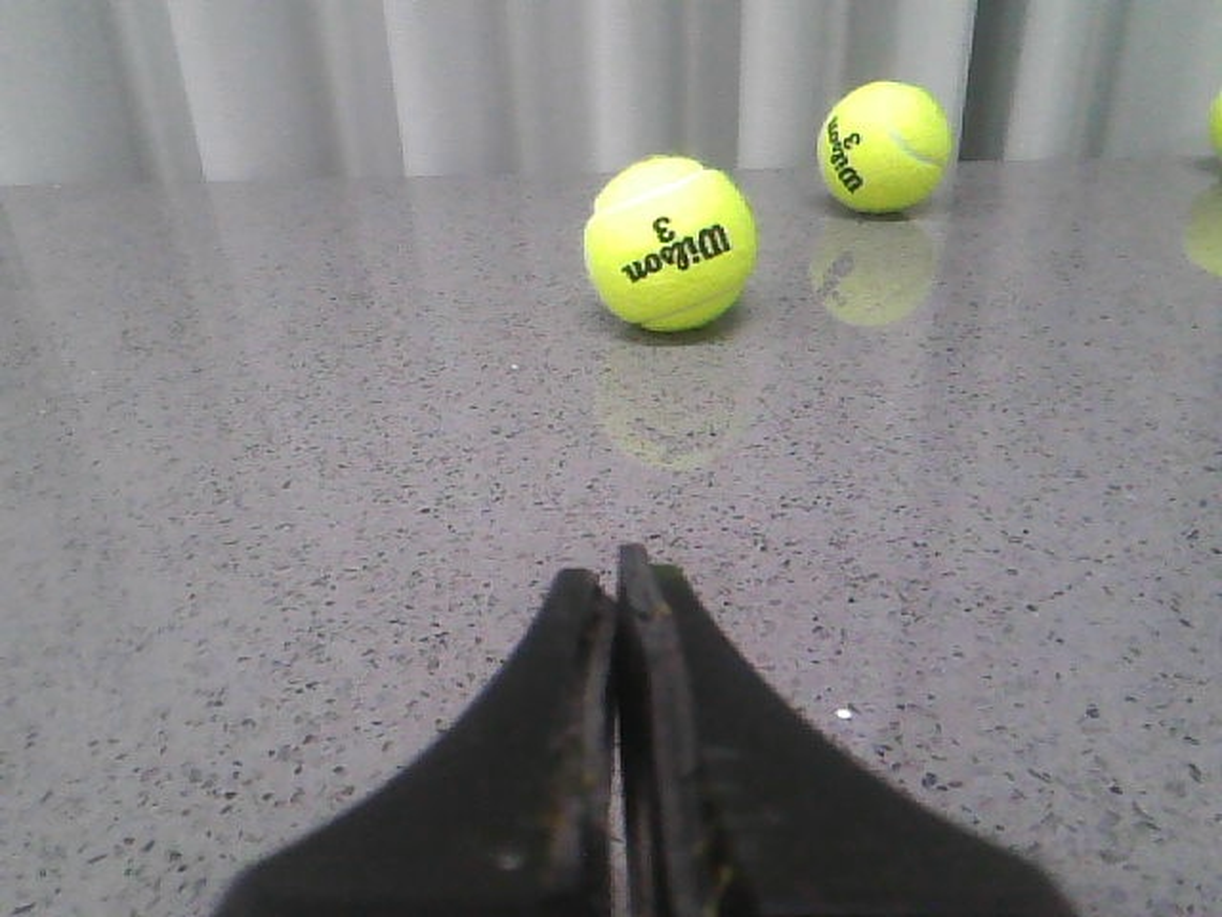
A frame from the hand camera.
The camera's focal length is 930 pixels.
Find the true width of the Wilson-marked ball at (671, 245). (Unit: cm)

6.7 centimetres.

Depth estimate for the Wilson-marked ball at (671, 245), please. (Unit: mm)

342 millimetres.

